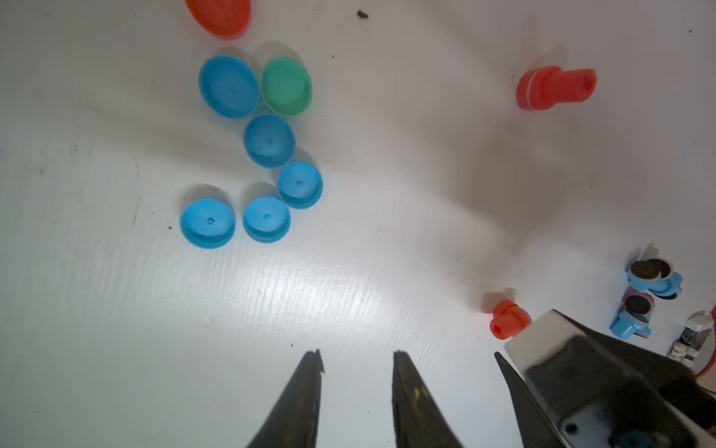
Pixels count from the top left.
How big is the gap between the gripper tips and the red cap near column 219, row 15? Estimated at 6 inches.
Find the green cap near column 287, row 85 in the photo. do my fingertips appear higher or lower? The fingertips are lower in the photo.
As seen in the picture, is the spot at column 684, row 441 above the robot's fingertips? No.
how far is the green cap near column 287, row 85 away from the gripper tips 5 inches away.
